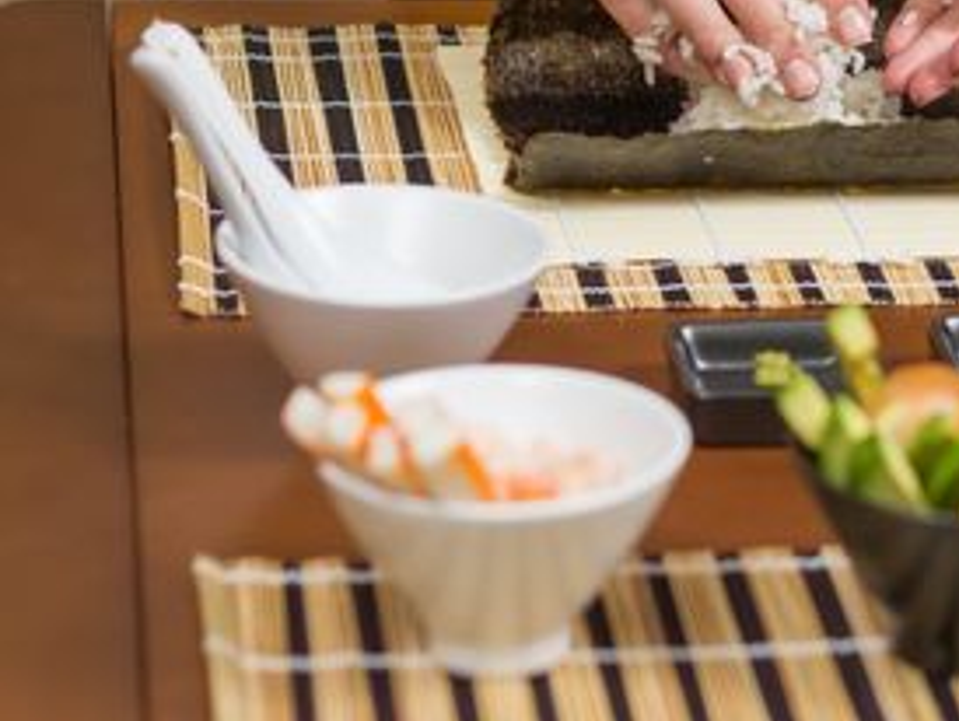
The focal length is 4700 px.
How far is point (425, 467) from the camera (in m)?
1.251
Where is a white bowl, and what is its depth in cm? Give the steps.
Pixel: (516, 544)
Endpoints: (414, 610), (645, 390)
Size in pixels = √((645 − 414)² + (610 − 390)²) = 319 px
Actual size ≈ 8.6 cm
Depth = focal length × actual size / size in pixels = 4700 × 8.6 / 319 = 126.7 cm
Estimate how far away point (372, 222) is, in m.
1.459
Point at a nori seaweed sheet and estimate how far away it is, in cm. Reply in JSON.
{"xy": [631, 117], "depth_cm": 169.1}
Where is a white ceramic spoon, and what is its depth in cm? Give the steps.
Pixel: (264, 183)
Endpoints: (141, 36), (369, 299)
Size in pixels = √((369 − 141)² + (299 − 36)²) = 348 px
Actual size ≈ 10.5 cm
Depth = focal length × actual size / size in pixels = 4700 × 10.5 / 348 = 141.8 cm
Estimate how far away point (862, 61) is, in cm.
168.5
